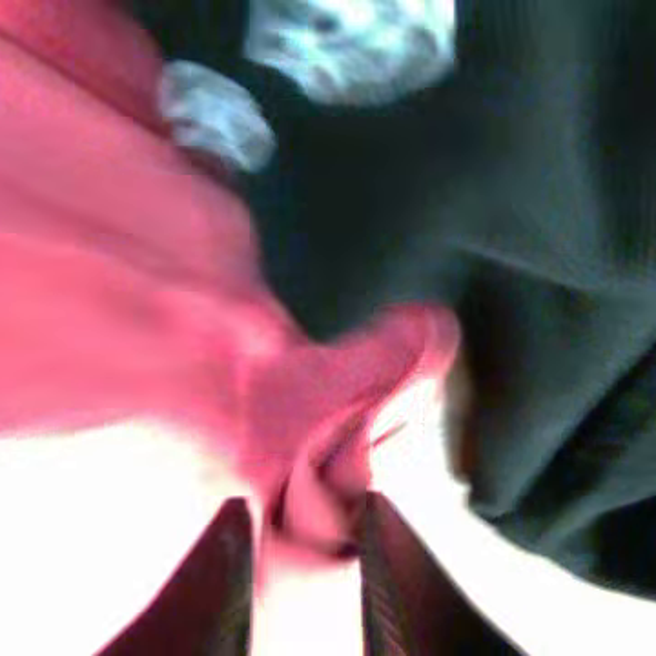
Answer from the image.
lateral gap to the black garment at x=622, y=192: Right by 3 centimetres.
